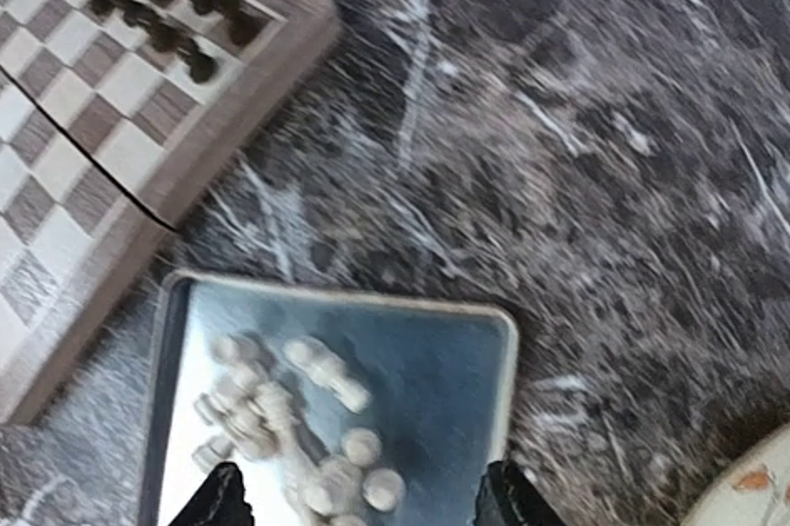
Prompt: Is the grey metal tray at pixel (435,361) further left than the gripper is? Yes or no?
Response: No

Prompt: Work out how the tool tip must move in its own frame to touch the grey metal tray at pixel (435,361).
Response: 0.032 m right, 0.089 m down, 0.136 m forward

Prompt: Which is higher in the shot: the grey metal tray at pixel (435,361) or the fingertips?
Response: The grey metal tray at pixel (435,361)

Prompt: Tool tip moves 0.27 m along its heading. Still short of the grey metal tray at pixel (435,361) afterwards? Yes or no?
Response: No

